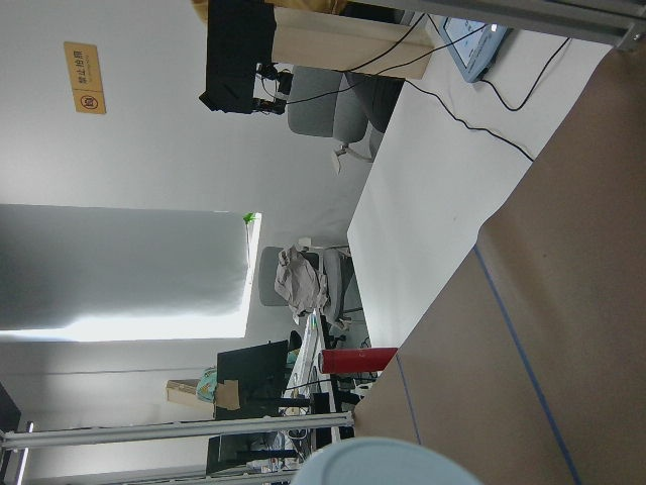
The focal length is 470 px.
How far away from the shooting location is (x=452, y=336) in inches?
33.28

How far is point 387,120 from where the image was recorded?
146.6 centimetres

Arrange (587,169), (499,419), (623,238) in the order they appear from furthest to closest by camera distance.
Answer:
1. (499,419)
2. (587,169)
3. (623,238)

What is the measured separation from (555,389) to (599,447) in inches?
3.26

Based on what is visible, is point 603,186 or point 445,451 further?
point 445,451

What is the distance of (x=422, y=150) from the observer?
120.6 centimetres

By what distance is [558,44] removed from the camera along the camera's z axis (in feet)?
2.451

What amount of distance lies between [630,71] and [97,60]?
2.505 metres

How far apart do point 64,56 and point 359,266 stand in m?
1.888

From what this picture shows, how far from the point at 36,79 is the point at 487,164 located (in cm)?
244.0

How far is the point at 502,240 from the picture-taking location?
2.319ft

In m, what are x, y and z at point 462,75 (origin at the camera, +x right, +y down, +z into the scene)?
(0.289, -0.346, 0.974)

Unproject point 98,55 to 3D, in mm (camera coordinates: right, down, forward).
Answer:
(-1143, -941, 2359)

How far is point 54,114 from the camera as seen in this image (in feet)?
8.431

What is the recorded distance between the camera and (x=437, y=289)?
1.113 m

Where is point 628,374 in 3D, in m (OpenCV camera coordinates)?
(0.324, 0.142, 0.496)

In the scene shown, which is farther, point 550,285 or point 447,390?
point 447,390

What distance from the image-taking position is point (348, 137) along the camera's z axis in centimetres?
241.0

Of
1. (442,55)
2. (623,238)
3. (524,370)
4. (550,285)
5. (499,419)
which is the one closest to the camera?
(623,238)

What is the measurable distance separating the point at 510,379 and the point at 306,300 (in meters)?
2.668

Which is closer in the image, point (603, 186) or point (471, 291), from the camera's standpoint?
point (603, 186)

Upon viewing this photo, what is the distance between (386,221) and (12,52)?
2.120 meters

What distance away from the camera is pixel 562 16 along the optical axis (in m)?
0.449
